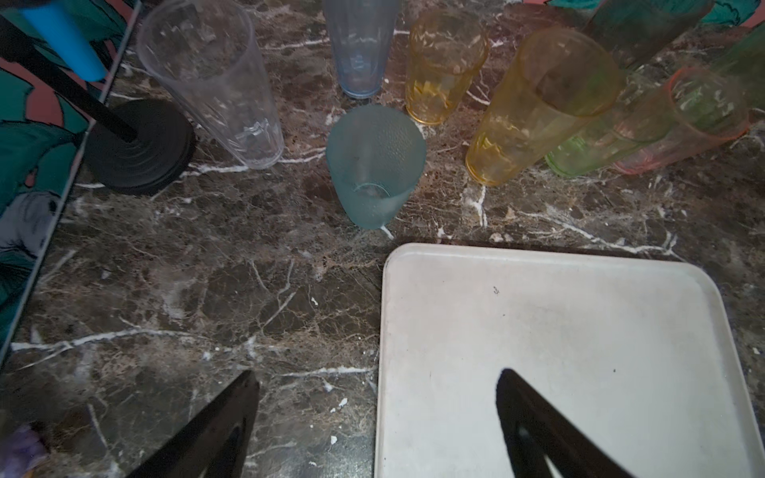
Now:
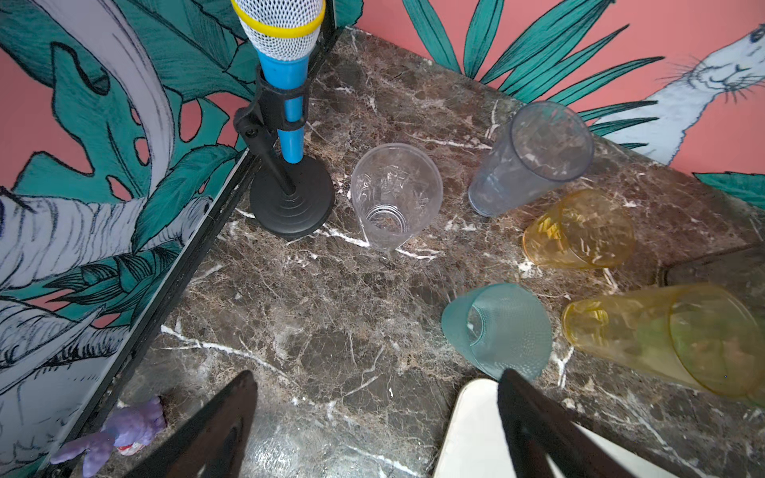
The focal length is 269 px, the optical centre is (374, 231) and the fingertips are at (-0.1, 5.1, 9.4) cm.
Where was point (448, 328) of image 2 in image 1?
[350, 209]
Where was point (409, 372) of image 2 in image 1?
[328, 273]
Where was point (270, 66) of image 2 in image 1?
out of view
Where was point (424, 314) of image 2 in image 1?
[328, 212]
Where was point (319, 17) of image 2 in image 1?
out of view
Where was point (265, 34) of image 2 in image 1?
out of view
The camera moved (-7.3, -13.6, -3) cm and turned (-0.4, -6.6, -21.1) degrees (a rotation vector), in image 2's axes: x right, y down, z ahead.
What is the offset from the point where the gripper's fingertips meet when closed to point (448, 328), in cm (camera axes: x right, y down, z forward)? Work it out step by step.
In image 1: (350, 209)
Lens distortion: small
With the camera's turn undone = (350, 209) rotated by (0.4, 6.6, 21.1) degrees = (390, 206)
Disparity in y = 206 − 328 = -122 px
Pixels from centre = 206 − 231 = -25 px
Depth = (focal length × move down − pixels from centre × move ahead) / disparity = (269 × (-13.6) − (-25) × (-3)) / (-122) = (-3658.4 − 75) / (-122) = -3733.4 / (-122) = 30.6 cm
Right of the camera ≈ 8.4 cm
Down from the camera ≈ 10.4 cm
Offset = (right, down, depth) − fingertips = (8.4, 10.4, 30.6) − (-0.1, 5.1, 9.4) = (8.5, 5.3, 21.2) cm
Between the fingers? no
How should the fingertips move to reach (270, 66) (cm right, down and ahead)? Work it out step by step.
In image 1: out of view, so can't triangulate
Depth by eye ≈ 18.4 cm
Right of the camera ≈ -7.1 cm
Down from the camera ≈ -10.5 cm
Offset = (right, down, depth) − fingertips = (-7.1, -10.5, 18.4) − (-0.1, 5.1, 9.4) = (-7.0, -15.6, 9.0) cm
Between the fingers? no
